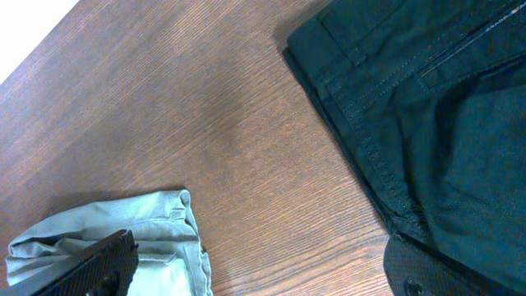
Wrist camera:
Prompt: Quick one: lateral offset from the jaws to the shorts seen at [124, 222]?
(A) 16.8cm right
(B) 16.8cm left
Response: (B) 16.8cm left

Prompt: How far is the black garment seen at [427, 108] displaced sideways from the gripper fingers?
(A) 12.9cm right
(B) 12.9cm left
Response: (A) 12.9cm right

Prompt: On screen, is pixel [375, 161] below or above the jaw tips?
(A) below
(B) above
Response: (B) above

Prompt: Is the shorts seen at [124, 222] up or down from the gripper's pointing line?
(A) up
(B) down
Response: (B) down

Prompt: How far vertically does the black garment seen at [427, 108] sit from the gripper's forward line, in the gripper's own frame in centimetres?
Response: 1.3cm up.

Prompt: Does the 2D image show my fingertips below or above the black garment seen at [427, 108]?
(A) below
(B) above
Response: (A) below

